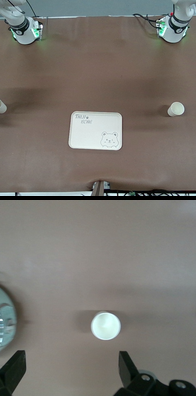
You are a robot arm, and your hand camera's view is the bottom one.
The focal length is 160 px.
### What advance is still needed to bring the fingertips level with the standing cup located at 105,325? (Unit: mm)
Around 289 mm to go.

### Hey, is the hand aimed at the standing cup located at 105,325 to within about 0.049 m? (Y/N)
N.

